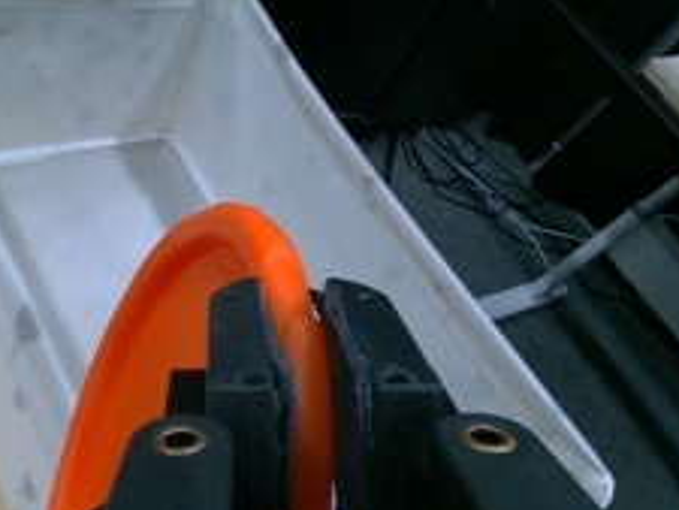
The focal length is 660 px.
point (x=433, y=354) distance from lens (meters):
0.482
viewer distance to point (x=1, y=7) (meters):
0.445
lens-to-point (x=608, y=375) distance (meters):
1.828
point (x=366, y=487) observed depth (meters):
0.079
point (x=366, y=487)–point (x=110, y=89) distance (meters):
0.554
farther one between point (x=556, y=279) and point (x=110, y=89):
point (x=556, y=279)
distance camera to point (x=499, y=466) (meters):
0.069
3D distance between point (x=499, y=466) and point (x=556, y=279) (meters):
1.779
